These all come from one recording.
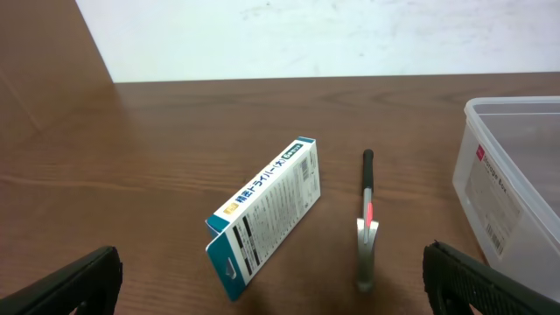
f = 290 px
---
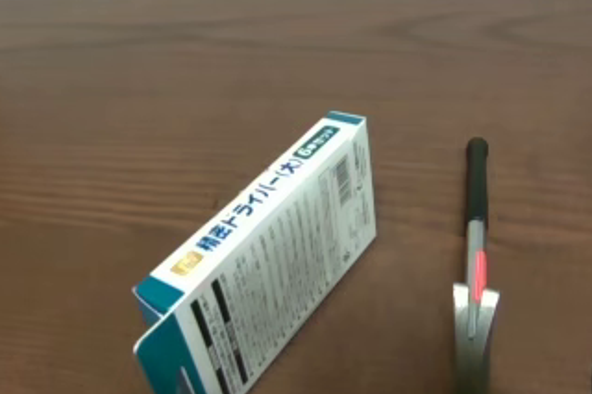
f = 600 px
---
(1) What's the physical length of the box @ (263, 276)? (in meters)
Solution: 0.145 metres
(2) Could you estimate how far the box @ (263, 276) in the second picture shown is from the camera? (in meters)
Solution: 0.246 metres
